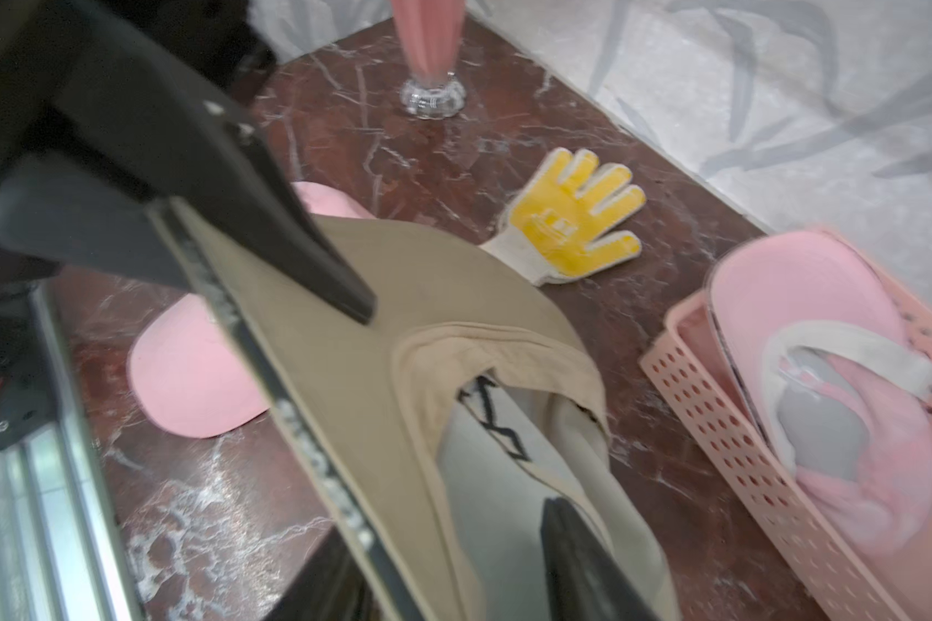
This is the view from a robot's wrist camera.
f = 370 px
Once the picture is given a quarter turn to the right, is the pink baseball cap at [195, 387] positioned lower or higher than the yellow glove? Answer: higher
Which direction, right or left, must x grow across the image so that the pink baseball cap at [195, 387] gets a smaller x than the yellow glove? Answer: right
